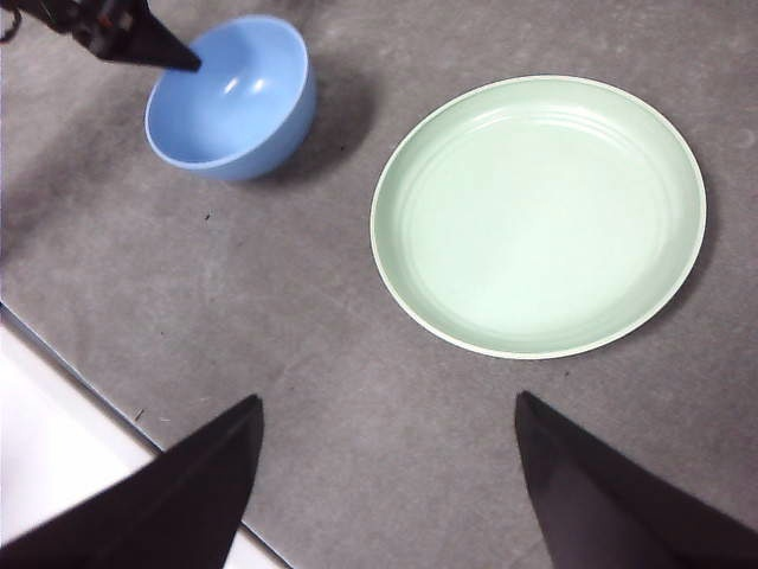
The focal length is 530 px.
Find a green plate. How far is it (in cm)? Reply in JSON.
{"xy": [539, 213], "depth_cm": 35.0}
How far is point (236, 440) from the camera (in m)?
0.103
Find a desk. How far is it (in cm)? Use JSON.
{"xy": [297, 308], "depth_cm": 37.6}
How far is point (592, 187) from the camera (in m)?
0.348
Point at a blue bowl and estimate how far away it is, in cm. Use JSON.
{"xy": [231, 100], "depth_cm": 46.1}
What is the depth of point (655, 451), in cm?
28.4
